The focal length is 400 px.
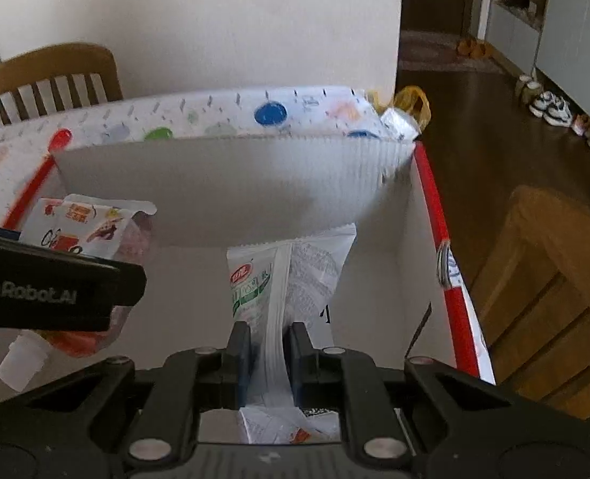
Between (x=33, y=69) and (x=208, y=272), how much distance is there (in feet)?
2.500

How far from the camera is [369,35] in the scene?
42.59 inches

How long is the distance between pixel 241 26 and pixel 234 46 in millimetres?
67

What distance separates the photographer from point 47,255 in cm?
8.5

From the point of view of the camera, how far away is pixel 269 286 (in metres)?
0.157

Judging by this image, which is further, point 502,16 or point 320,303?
point 502,16

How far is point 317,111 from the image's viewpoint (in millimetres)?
459

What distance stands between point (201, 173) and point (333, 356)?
0.695ft

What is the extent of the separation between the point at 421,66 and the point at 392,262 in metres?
2.281

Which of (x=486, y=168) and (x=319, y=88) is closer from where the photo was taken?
(x=319, y=88)

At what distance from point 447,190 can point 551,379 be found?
3.905 ft

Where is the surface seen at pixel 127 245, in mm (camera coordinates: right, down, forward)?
(-73, 3, 164)

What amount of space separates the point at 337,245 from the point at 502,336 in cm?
39.7

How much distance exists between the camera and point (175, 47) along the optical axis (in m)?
1.057

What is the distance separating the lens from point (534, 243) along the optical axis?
36.7 centimetres

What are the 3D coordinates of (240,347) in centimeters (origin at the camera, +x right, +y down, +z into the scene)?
(-1.5, 2.9, 10.6)

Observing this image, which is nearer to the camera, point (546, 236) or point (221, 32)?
point (546, 236)

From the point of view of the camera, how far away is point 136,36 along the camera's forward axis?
3.309ft

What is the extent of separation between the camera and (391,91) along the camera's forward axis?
4.038 ft

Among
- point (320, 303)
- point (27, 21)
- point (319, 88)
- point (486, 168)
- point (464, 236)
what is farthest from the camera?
point (486, 168)

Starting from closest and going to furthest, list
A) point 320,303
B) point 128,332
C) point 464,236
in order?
point 320,303 < point 128,332 < point 464,236

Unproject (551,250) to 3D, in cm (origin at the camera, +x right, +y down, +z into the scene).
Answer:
(26.4, 1.2, 35.0)

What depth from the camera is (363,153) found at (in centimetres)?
25.9
